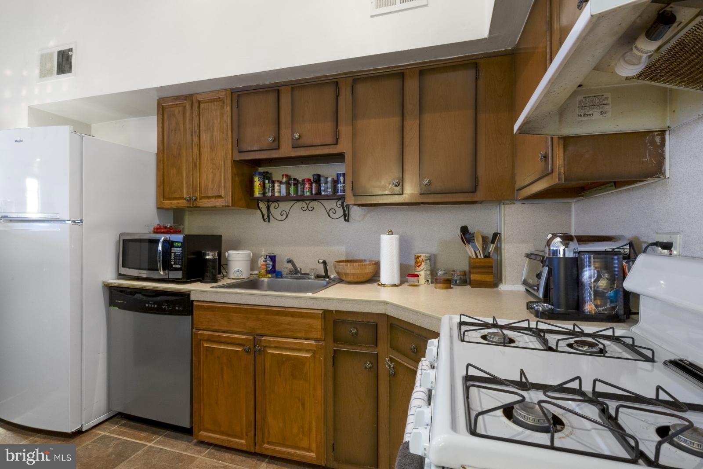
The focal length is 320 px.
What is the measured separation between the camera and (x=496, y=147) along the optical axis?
1810mm

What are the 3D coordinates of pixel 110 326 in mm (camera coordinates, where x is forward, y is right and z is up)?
(2174, -1617, -616)

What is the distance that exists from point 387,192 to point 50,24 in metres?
3.03

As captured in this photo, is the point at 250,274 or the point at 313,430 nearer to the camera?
the point at 313,430

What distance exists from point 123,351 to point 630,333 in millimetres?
2645

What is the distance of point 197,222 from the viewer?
2.76 m

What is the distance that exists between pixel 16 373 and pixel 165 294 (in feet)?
3.87

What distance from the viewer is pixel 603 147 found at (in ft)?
3.62

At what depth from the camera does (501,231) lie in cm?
198

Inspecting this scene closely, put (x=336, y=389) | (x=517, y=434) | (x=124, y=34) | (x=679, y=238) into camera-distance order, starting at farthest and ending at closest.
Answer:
1. (x=124, y=34)
2. (x=336, y=389)
3. (x=679, y=238)
4. (x=517, y=434)

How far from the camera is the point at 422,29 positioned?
177 cm

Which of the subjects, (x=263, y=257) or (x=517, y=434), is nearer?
(x=517, y=434)

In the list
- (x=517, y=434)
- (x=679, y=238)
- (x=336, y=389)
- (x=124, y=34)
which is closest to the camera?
(x=517, y=434)

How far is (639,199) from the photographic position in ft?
3.90

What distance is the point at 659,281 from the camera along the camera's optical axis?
0.92m

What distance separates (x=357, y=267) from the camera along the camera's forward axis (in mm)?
2068

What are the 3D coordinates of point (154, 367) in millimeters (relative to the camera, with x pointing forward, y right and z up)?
(2002, -1220, -820)

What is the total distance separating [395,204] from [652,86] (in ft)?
4.38

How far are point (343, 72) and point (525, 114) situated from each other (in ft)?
4.57

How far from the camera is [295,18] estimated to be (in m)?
2.01

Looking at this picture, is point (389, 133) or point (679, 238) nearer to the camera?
point (679, 238)

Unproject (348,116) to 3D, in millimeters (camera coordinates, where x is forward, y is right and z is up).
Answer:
(2027, -18, 739)

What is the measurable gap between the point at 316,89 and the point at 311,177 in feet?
2.00
